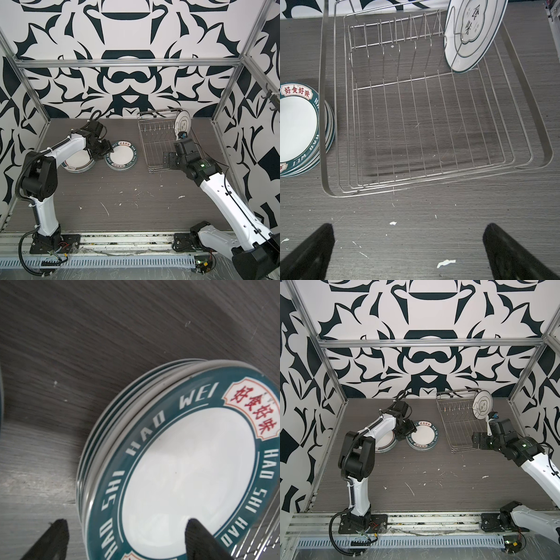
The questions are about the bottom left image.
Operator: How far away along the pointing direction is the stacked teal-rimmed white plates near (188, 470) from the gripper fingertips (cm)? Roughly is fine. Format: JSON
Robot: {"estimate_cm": 5}
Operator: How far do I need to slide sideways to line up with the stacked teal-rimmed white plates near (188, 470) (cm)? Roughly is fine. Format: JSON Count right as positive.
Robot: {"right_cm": 5}
